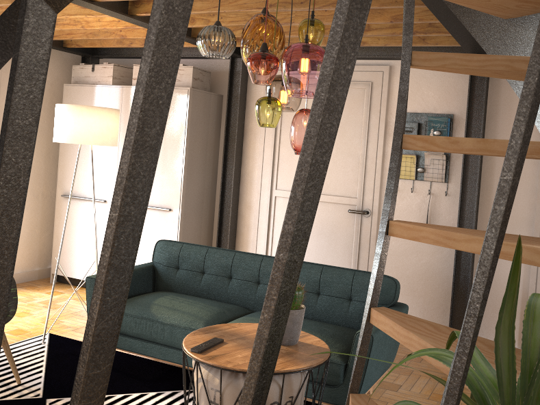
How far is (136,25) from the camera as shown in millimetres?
4717

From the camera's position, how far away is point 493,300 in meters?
4.85

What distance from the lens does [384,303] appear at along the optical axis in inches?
148

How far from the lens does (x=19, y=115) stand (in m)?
0.76

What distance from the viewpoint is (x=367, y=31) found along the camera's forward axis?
14.1 ft

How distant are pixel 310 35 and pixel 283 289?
2.39 meters

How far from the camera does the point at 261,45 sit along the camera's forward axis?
2850 millimetres

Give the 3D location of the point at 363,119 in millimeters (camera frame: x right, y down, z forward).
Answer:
(816, -729, 5258)

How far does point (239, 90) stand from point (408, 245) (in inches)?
82.9

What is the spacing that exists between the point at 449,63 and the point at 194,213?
4287mm

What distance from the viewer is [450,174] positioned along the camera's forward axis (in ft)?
16.2

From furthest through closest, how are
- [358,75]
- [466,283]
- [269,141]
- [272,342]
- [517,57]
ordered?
1. [269,141]
2. [358,75]
3. [466,283]
4. [517,57]
5. [272,342]

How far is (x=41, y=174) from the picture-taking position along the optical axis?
245 inches

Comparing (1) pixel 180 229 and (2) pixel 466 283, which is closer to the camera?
(2) pixel 466 283

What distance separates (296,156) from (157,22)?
4.94m

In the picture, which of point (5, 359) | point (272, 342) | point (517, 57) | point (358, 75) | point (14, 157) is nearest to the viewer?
point (272, 342)

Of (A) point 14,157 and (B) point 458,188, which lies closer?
(A) point 14,157

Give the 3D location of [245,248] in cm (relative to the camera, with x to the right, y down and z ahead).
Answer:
(-23, 44, 586)

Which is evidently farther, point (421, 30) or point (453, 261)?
point (453, 261)

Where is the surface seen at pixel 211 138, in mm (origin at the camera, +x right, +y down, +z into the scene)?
(-555, -613, 5796)

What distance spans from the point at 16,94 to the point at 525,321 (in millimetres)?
734

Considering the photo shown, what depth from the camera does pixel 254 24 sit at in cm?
286

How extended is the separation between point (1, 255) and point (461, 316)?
4.58 metres
